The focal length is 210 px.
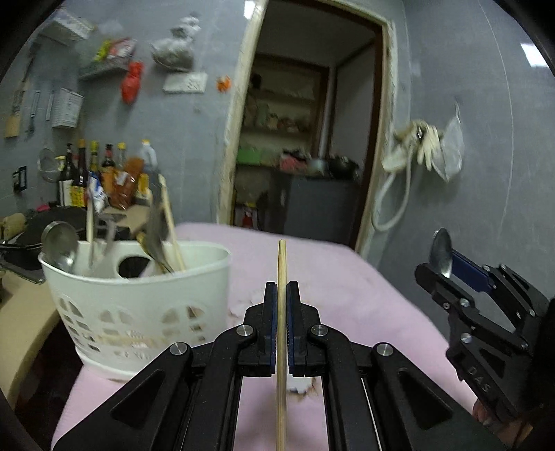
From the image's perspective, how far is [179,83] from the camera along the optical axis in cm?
62.9

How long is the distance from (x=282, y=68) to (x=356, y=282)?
89.91 inches

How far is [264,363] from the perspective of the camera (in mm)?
65

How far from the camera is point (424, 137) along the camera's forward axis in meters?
0.667

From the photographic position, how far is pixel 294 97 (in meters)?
1.836

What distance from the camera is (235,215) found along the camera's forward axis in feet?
6.560

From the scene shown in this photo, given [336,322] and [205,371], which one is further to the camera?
[336,322]

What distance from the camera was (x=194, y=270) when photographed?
0.136m

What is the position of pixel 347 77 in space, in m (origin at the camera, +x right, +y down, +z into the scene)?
(0.617, -1.406, 1.464)

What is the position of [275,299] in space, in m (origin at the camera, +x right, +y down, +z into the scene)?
(-0.001, 0.032, 0.103)

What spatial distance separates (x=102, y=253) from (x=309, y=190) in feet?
3.986

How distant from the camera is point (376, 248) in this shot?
41.79 inches

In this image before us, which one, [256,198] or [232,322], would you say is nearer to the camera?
[232,322]

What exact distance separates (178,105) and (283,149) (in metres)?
1.531

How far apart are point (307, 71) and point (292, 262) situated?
7.357 ft

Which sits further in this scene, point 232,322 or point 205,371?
point 232,322

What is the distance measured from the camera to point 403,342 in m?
0.239
